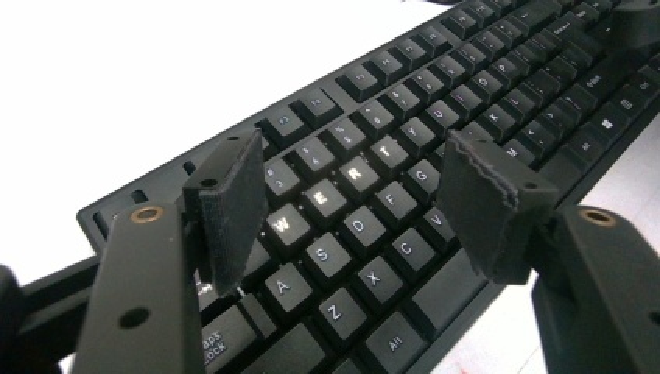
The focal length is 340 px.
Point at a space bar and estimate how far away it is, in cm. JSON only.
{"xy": [441, 299], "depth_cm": 12.7}
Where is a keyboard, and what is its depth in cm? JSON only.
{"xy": [360, 296], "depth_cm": 12.6}
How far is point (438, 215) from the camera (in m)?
0.142
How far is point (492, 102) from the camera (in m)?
0.179
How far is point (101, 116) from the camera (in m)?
0.169
